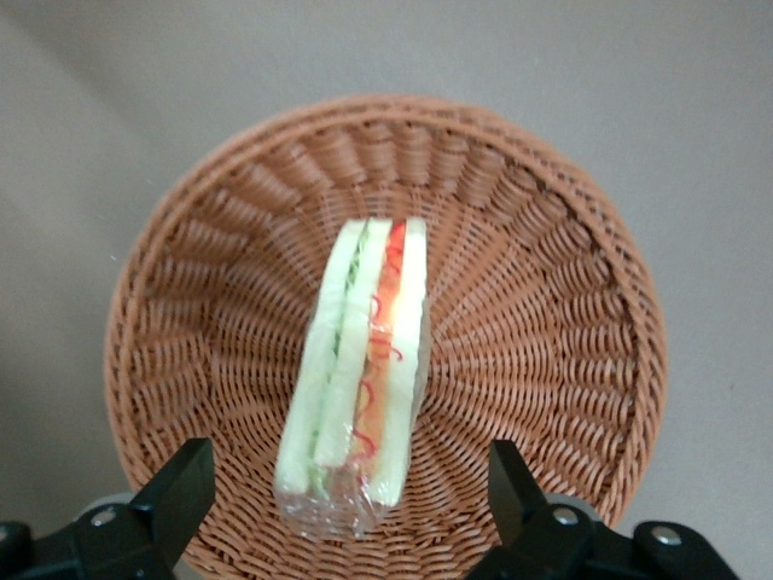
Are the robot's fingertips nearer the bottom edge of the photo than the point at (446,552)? No.
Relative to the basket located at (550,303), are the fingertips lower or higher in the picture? The fingertips are lower in the picture.
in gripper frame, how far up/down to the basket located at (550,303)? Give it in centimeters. The gripper's vertical error to the basket located at (550,303), expressed in its own frame, is 2.7 centimeters up.
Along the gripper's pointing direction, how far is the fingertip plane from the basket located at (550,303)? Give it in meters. Something like 0.125 meters.
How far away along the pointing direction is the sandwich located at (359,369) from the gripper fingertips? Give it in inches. Something like 1.4 inches.
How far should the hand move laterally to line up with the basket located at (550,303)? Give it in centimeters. Roughly 11.0 centimeters to the right for the basket located at (550,303).
